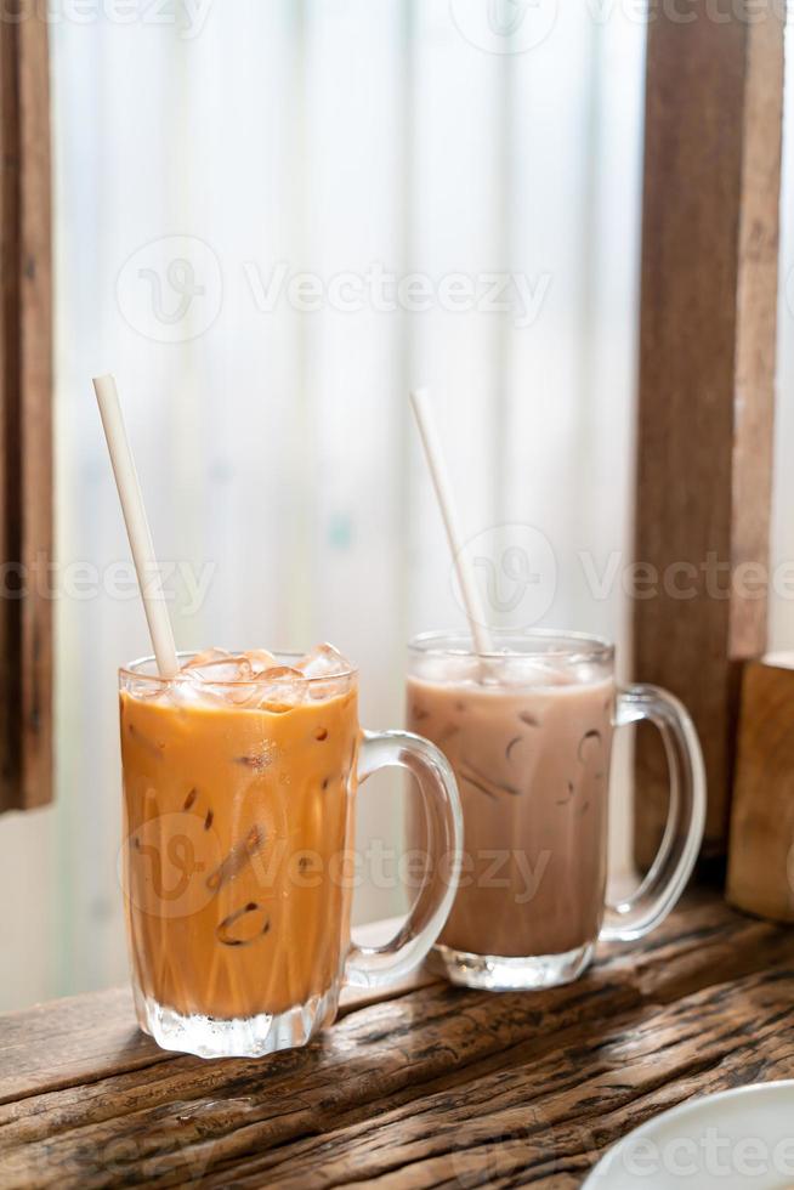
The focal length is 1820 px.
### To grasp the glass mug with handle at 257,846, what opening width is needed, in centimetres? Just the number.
11.6

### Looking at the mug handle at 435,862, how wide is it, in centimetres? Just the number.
4.7

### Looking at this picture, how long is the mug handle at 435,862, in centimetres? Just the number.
8.9

